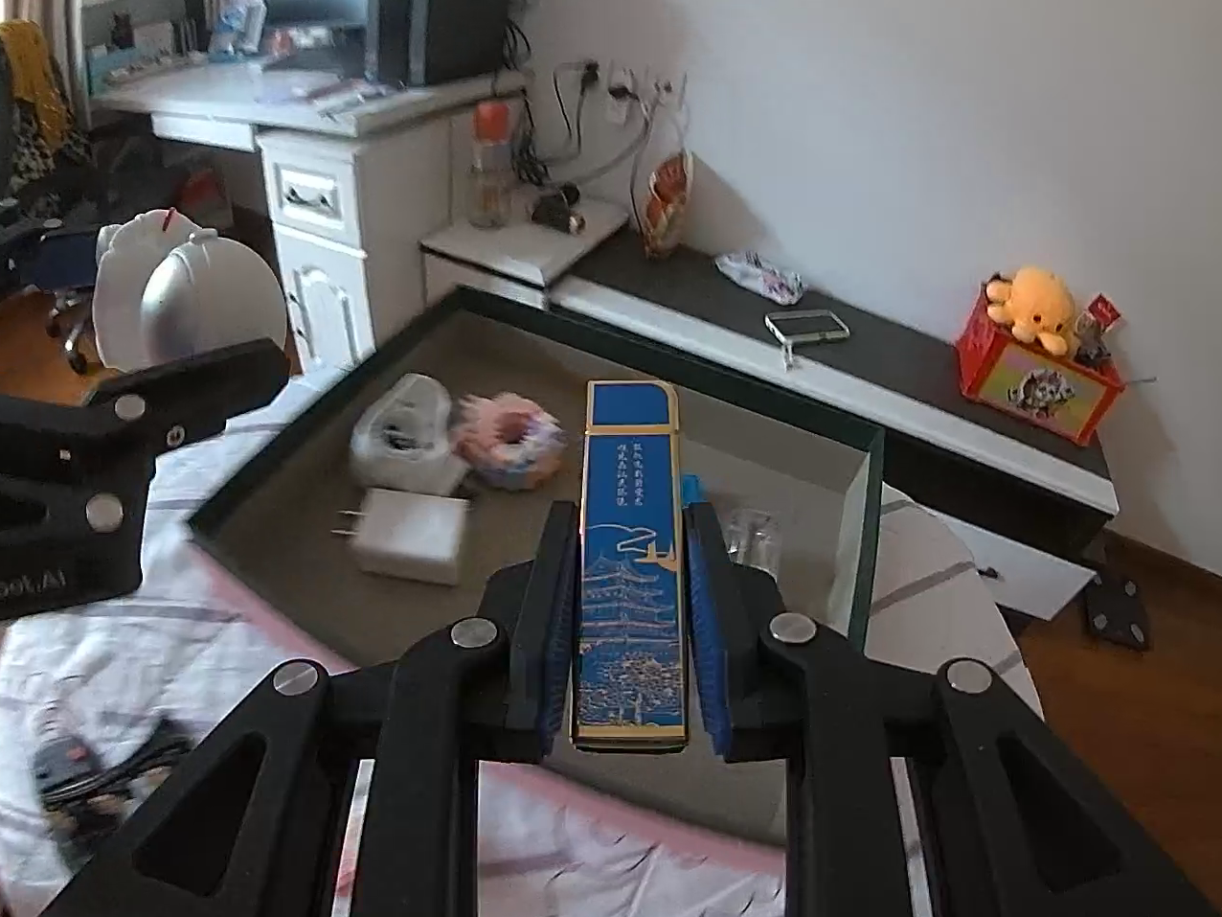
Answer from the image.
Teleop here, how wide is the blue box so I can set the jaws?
2 cm
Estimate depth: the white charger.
25 cm
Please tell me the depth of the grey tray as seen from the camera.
26 cm
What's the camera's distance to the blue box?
10 cm
